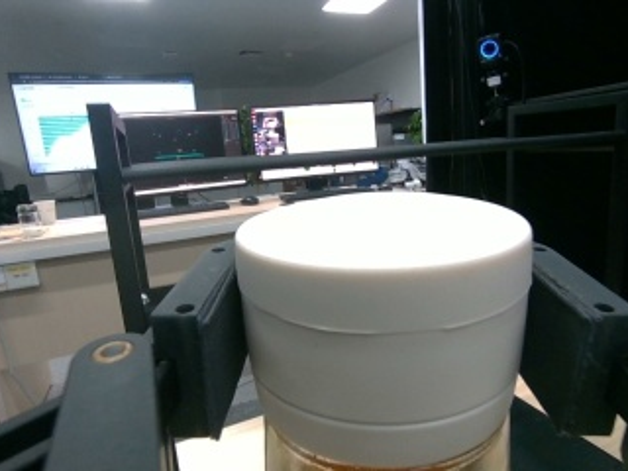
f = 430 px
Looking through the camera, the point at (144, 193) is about 1.71 metres away.
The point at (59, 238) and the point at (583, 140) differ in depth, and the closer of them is the point at (583, 140).
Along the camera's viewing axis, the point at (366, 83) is 5.63 metres out.
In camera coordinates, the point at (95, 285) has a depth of 1.40 metres.
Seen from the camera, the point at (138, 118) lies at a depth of 1.67 metres.
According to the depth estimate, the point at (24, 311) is 1.34 metres from the camera.
